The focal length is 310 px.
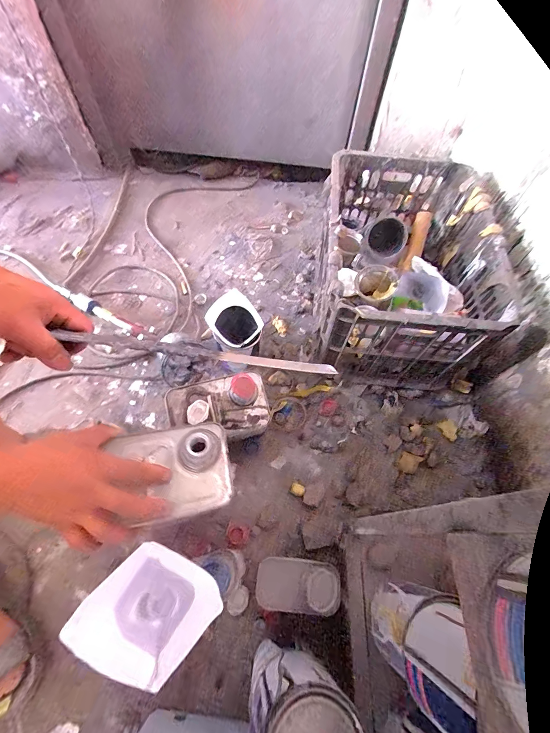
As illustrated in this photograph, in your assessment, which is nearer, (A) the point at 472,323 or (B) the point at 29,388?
(A) the point at 472,323

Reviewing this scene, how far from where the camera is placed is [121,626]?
326mm

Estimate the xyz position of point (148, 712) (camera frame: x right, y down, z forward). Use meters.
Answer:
(-0.197, 0.539, 0.486)

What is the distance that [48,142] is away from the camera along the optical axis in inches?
38.55

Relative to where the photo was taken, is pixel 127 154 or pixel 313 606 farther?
pixel 127 154

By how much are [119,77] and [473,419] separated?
1.34 metres

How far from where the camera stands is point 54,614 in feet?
1.78

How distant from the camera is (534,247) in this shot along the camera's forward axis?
0.63m

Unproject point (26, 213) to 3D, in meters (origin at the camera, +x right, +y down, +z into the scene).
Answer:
(-0.810, -0.497, 1.016)

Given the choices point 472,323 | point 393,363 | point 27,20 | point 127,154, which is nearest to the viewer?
point 472,323

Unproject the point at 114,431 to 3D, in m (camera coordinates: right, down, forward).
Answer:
(-0.194, 0.079, 0.378)

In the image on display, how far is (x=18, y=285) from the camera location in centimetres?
28.3

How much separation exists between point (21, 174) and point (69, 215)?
30.7 centimetres

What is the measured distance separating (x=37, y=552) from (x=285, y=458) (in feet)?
1.66

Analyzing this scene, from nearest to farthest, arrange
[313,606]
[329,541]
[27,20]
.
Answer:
[313,606]
[329,541]
[27,20]

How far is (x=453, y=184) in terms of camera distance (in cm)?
75.1

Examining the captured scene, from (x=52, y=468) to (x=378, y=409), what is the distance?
2.075 ft

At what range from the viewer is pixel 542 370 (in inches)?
23.15

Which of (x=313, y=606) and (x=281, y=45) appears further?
(x=281, y=45)

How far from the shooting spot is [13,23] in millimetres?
737

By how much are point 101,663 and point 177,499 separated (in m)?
0.15

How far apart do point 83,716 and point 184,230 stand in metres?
1.12

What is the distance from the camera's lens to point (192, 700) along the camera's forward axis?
19.28 inches
